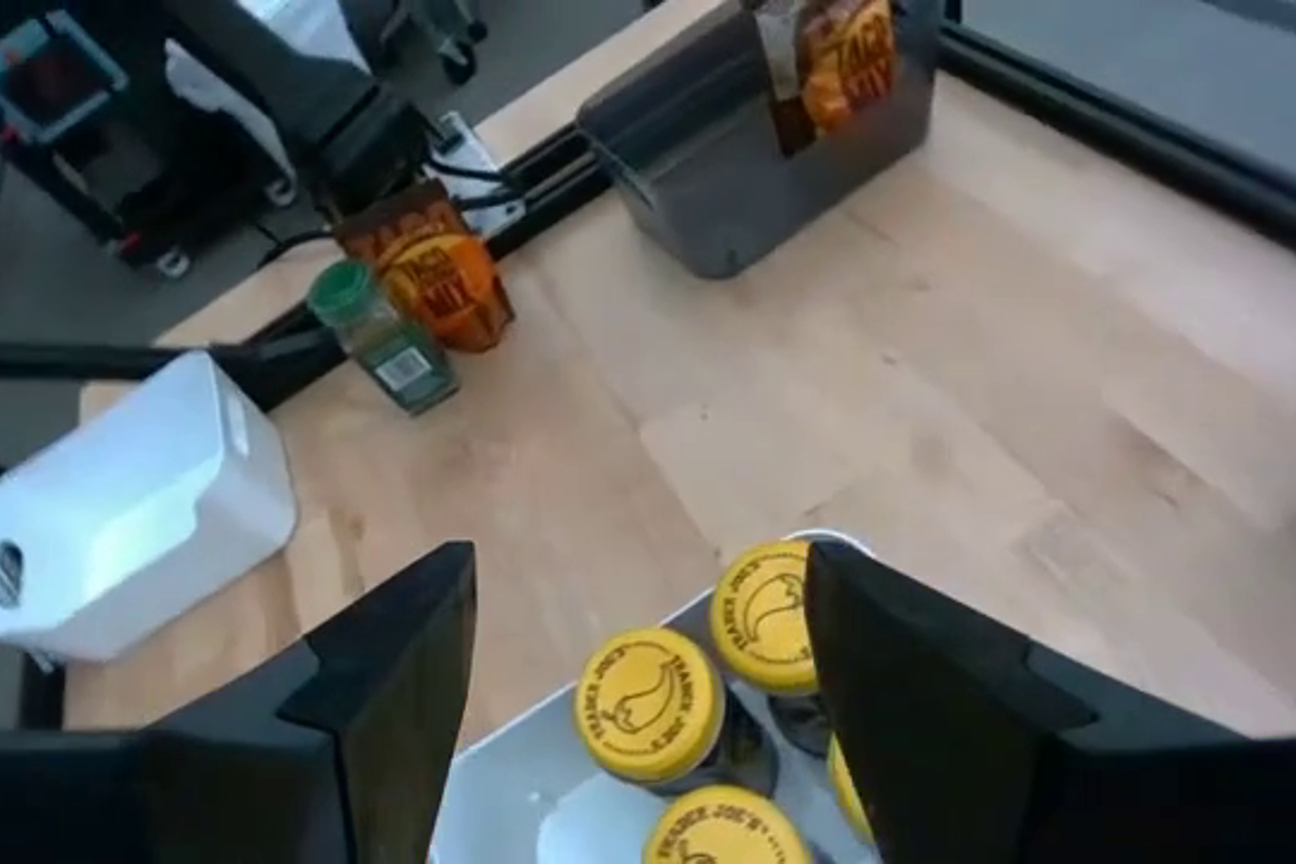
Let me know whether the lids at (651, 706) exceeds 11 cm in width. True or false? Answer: false
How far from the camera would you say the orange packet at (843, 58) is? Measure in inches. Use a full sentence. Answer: From the viewpoint of this photo, the orange packet at (843, 58) is 16.8 in away.
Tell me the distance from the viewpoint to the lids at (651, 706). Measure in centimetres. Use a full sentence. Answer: The depth of the lids at (651, 706) is 24.9 cm.
